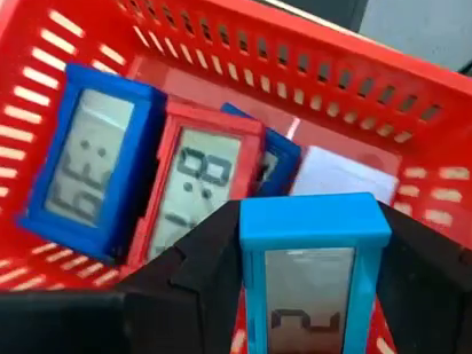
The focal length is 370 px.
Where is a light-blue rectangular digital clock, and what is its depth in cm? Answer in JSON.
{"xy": [315, 237], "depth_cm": 8.5}
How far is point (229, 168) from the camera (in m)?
0.13
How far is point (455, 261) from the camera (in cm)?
6.9
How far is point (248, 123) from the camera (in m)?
0.13
